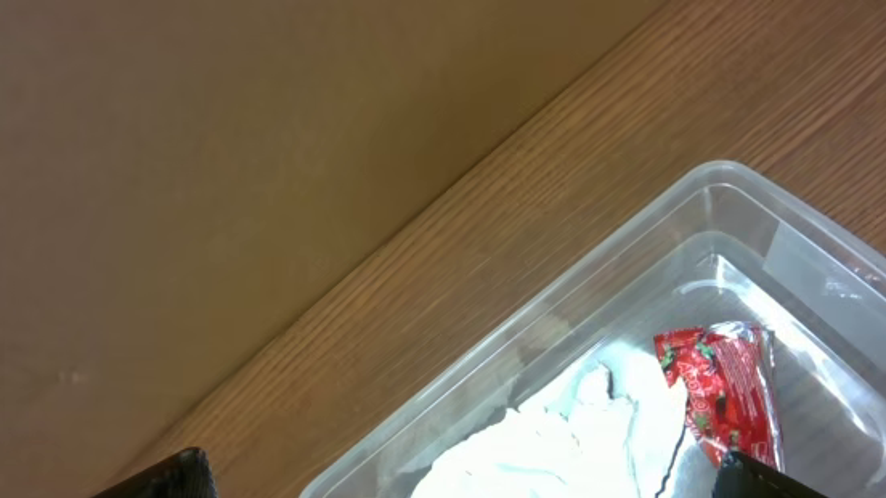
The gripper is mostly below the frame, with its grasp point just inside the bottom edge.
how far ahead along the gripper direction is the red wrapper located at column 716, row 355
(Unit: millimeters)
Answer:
About 194 millimetres.
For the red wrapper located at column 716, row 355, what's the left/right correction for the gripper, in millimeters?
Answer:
151 millimetres right.
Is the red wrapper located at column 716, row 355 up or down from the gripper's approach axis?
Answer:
Down.
